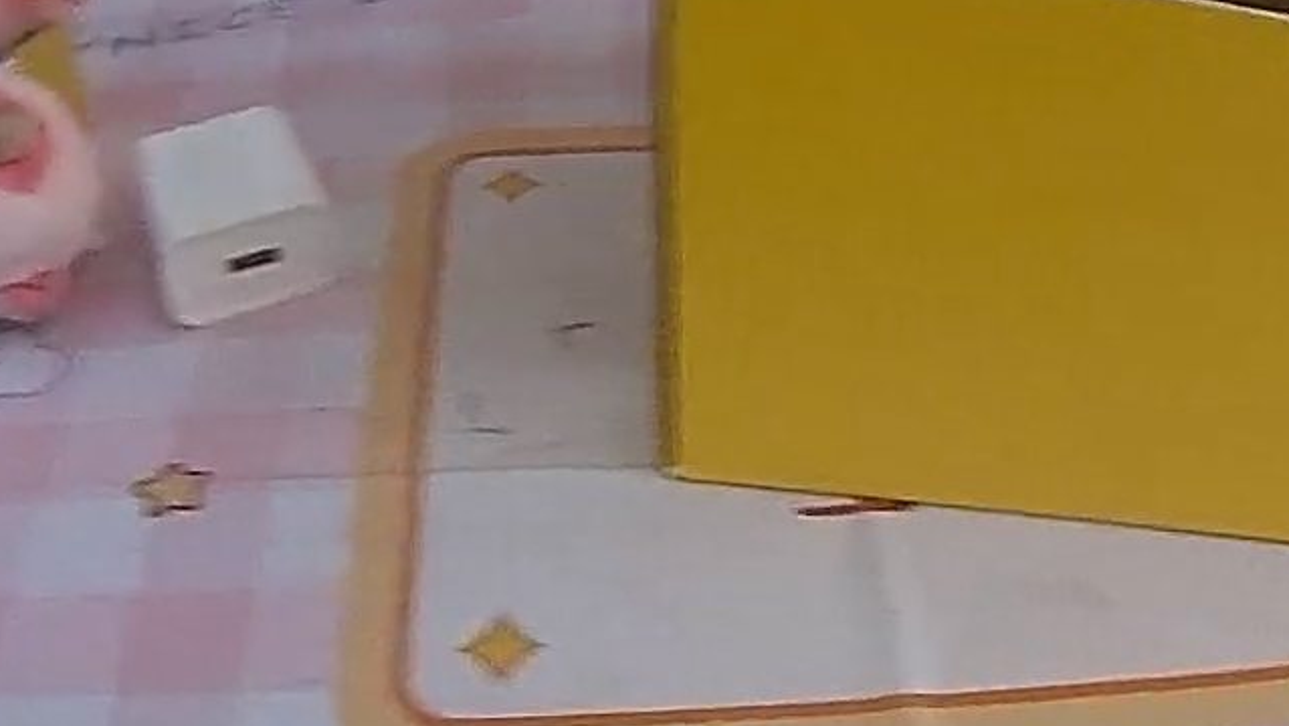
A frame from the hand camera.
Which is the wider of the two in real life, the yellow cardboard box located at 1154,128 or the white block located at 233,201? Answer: yellow cardboard box
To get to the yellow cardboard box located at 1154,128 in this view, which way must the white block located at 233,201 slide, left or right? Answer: right
